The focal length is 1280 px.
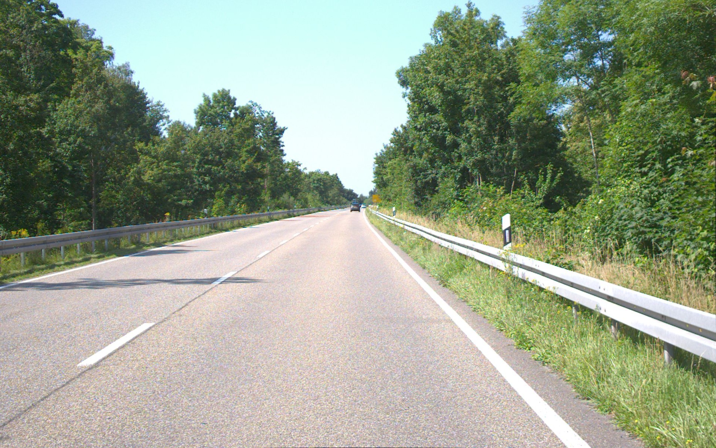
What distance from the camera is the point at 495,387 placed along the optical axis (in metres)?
10.5

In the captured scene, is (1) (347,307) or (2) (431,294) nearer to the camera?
(1) (347,307)

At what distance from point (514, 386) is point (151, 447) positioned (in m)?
3.76

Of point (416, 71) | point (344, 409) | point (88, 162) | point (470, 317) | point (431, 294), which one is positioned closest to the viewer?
point (344, 409)

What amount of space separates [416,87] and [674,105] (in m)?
55.7

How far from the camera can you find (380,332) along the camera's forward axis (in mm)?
15074

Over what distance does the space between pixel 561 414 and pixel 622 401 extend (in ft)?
1.62

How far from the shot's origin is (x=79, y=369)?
38.5 ft

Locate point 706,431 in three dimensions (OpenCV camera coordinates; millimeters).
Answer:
(2007, 1206, 7316)

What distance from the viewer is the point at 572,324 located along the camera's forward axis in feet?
40.5

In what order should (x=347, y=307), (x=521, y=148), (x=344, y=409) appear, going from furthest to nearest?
(x=521, y=148), (x=347, y=307), (x=344, y=409)

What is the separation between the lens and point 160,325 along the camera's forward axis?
15.7 meters

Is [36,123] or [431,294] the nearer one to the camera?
[431,294]

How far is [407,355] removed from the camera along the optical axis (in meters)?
12.8

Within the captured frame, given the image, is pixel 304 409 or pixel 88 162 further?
pixel 88 162

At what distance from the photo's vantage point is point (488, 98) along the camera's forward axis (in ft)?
182

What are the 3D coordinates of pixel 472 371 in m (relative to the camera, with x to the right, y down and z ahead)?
(1.06, 1.37, 11.61)

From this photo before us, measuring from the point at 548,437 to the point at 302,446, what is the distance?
1664 mm

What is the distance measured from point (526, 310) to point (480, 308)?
10.8 ft

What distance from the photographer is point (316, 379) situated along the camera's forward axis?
1110 centimetres

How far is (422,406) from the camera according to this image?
31.9 feet

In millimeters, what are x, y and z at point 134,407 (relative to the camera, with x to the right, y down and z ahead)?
(-1653, 1400, 9574)

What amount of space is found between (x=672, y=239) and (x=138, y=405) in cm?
1073
